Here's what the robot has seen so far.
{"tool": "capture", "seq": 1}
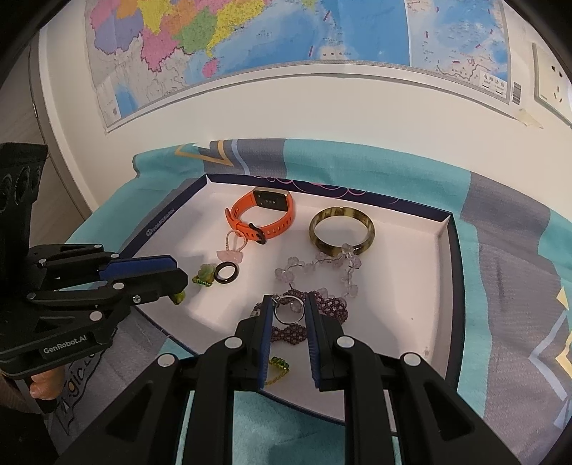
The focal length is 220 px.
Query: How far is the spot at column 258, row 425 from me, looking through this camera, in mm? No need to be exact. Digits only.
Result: 103
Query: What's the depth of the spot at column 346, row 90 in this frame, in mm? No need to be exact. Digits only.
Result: 207
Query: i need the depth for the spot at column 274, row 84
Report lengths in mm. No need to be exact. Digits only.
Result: 234
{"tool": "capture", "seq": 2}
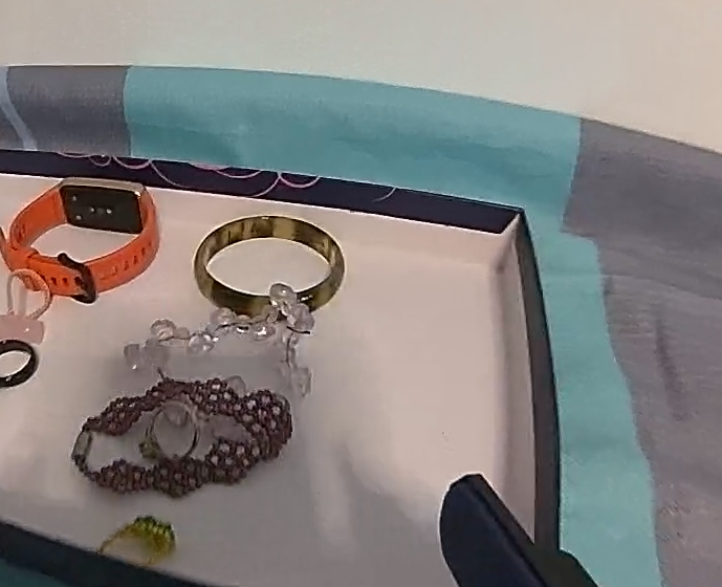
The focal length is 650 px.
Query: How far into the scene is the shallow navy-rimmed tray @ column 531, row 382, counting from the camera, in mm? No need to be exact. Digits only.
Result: 212
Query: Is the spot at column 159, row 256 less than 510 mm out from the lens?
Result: Yes
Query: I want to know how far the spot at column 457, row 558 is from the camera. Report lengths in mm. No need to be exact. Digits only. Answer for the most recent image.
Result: 108
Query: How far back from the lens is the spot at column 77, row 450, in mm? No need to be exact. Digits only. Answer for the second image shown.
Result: 184
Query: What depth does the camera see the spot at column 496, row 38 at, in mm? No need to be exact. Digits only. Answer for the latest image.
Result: 322
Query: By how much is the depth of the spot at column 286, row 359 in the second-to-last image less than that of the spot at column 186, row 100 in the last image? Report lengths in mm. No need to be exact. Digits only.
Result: 204
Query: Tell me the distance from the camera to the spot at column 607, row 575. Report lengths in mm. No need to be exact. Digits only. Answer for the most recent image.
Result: 176
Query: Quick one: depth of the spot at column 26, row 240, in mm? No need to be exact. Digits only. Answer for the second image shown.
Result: 259
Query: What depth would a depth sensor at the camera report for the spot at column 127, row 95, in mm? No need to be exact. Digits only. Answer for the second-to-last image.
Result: 318
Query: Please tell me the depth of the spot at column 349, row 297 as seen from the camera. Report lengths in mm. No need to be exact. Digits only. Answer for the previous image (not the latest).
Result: 158
